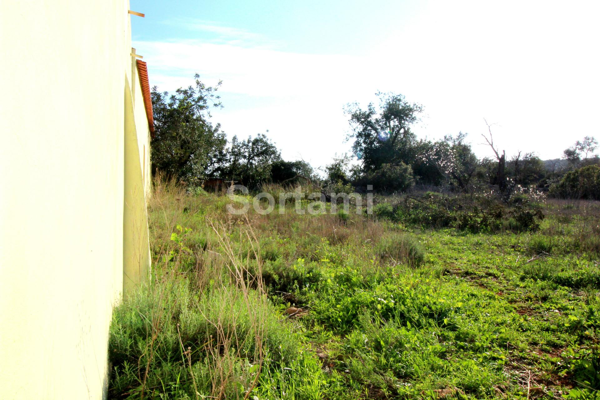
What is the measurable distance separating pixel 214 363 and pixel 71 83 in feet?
6.40

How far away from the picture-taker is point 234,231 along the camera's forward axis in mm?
6672

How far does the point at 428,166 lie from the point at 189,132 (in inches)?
587

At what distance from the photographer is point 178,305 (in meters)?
3.16

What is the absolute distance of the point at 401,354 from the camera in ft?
10.8

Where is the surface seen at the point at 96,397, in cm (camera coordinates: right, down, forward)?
(-102, 98, 190)

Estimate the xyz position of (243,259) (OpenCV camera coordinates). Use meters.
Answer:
(-0.85, 0.91, 5.75)

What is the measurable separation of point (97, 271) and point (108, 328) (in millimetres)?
800

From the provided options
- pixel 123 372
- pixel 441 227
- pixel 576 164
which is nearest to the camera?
pixel 123 372

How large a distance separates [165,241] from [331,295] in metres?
2.41

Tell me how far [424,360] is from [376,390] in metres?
0.54

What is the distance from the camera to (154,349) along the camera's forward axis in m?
2.61

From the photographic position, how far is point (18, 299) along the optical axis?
84cm

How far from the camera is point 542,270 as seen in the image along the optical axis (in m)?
5.69

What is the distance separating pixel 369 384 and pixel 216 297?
1.49 meters

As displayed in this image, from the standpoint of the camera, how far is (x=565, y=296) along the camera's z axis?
15.7 ft

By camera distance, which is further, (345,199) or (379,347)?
(345,199)

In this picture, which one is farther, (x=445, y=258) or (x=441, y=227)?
(x=441, y=227)

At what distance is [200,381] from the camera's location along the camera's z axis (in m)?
2.48

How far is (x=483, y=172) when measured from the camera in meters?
21.3

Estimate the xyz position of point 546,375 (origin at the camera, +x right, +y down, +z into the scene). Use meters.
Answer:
(1.98, 1.41, 3.05)

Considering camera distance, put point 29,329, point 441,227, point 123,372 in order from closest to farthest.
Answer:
point 29,329
point 123,372
point 441,227

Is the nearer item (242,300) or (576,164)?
(242,300)
